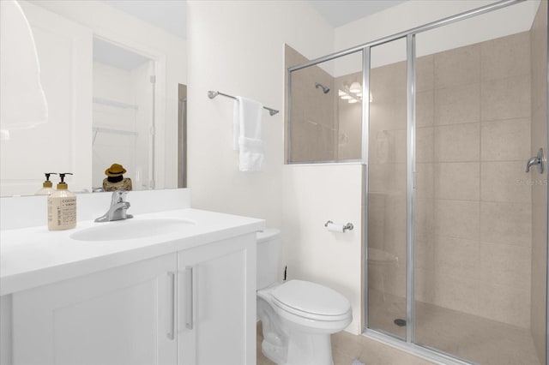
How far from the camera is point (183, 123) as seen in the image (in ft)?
4.87

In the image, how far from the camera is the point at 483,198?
1.69 meters

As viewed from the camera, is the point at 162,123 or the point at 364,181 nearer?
the point at 162,123

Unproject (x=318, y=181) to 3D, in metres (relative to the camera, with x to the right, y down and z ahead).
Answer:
(0.32, -0.01, 1.98)

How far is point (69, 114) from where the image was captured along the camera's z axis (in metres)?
1.07

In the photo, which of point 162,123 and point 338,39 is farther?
point 338,39

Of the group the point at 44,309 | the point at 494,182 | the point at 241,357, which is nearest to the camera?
the point at 44,309

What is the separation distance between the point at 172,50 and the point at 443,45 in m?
1.63

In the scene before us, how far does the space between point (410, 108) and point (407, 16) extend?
1187 mm

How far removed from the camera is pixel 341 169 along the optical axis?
186 centimetres

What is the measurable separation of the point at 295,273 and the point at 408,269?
31.8 inches

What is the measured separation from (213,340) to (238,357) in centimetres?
19

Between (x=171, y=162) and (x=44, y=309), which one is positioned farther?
(x=171, y=162)

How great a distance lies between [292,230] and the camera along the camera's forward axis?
2.14 m

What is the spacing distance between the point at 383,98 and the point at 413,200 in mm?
663

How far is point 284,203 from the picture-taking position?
2.17 m

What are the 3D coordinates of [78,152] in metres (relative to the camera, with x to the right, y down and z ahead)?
(-0.79, -0.12, 1.10)

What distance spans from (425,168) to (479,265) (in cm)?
77

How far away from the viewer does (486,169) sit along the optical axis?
164cm

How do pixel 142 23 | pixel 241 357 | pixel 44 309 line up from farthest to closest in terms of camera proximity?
pixel 142 23 → pixel 241 357 → pixel 44 309

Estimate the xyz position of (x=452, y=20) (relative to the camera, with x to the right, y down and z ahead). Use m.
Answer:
(0.99, -0.90, 1.52)

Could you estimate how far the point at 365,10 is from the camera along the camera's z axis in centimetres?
243

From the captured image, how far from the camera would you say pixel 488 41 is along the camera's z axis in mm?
1688
